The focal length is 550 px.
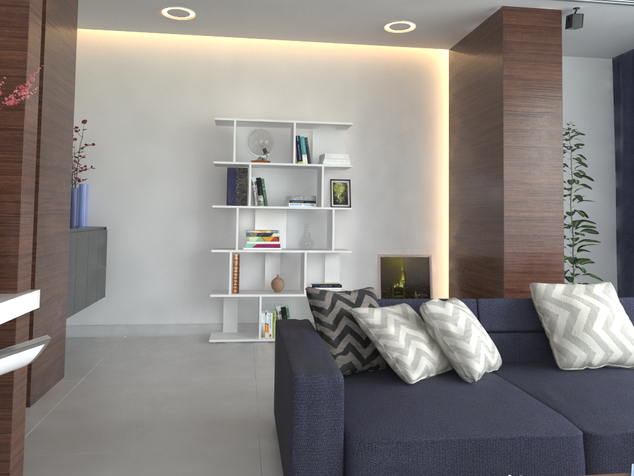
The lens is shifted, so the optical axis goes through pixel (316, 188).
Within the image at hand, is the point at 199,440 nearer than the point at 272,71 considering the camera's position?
Yes

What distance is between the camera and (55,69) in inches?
124

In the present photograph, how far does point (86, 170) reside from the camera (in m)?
4.61

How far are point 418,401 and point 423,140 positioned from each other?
3.26 m

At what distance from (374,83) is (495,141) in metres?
1.39

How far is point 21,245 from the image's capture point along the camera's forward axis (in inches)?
68.9

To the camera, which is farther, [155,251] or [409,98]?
[409,98]

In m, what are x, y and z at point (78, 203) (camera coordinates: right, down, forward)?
(-1.92, 0.12, 4.41)

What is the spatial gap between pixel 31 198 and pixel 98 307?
303cm

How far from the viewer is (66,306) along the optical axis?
3430 mm

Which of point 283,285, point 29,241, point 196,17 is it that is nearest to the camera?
point 29,241

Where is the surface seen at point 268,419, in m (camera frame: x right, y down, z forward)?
(-0.24, 1.15, 2.74)

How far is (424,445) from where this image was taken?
5.84 feet

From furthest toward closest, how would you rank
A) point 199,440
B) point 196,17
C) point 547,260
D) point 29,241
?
point 196,17 → point 547,260 → point 199,440 → point 29,241

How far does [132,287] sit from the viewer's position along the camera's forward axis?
15.1 ft

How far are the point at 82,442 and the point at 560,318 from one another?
2.29 m

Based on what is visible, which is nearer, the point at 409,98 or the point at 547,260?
the point at 547,260

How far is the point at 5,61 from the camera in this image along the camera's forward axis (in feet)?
5.76

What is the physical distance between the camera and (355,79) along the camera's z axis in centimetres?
496

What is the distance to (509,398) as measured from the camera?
2.16 meters

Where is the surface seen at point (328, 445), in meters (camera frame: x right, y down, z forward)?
(0.04, 0.84, 1.79)

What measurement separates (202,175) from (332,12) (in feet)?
5.76

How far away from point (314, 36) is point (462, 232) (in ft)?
6.78
